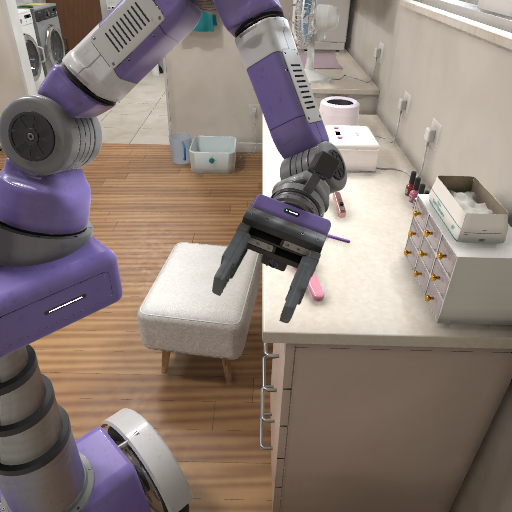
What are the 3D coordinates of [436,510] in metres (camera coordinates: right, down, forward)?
(0.492, 0.693, 1.261)

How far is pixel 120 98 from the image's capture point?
0.68 m

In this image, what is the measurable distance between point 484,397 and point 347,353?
0.34m

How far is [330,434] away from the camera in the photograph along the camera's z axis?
1083 mm

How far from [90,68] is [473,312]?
2.625 feet

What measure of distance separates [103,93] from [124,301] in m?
1.66

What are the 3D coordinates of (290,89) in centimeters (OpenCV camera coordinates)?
(4.3, -20.8, 57.9)

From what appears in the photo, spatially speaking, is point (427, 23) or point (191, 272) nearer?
point (427, 23)

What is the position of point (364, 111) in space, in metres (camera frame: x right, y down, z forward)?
(0.503, -0.670, 2.146)

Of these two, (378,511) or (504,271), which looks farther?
(378,511)

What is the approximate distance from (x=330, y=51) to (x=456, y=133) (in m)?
1.83

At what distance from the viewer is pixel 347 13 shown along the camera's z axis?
8.907 ft

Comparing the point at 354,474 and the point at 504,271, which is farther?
the point at 354,474

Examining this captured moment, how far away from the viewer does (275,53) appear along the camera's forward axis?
0.57m

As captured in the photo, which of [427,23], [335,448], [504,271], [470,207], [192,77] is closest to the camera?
[504,271]

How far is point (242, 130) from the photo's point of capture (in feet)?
12.26

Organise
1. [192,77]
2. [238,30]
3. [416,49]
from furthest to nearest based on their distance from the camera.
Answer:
[192,77] → [416,49] → [238,30]

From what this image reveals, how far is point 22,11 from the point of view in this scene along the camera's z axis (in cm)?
451.6

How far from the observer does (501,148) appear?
1.04m

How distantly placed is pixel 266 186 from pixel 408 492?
94.5 centimetres

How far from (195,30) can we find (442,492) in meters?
3.14

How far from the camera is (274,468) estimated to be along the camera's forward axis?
1240 millimetres

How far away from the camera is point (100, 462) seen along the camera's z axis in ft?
3.62
